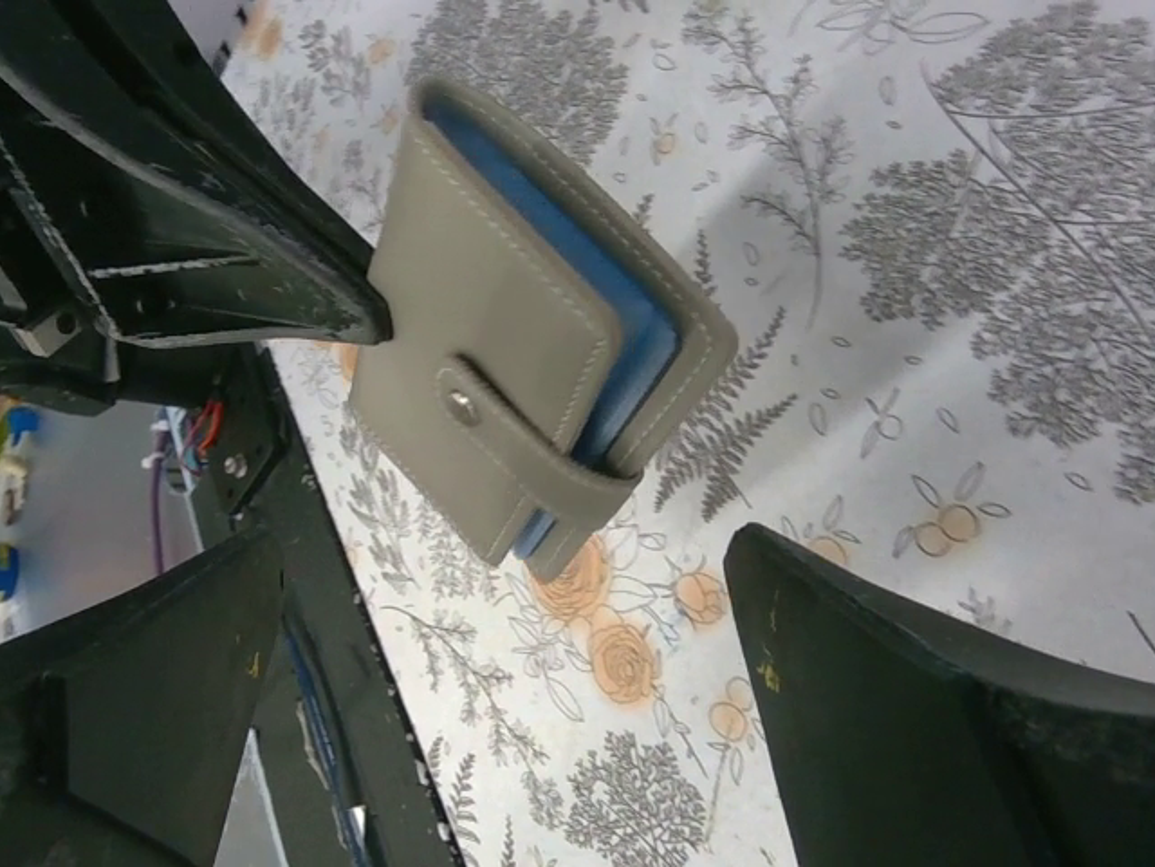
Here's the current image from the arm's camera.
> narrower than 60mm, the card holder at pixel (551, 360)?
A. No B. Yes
A.
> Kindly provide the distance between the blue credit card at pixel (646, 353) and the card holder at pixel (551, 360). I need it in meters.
0.019m.
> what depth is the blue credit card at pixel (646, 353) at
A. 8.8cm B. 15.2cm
B.
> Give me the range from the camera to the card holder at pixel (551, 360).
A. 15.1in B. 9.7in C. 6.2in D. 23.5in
C.
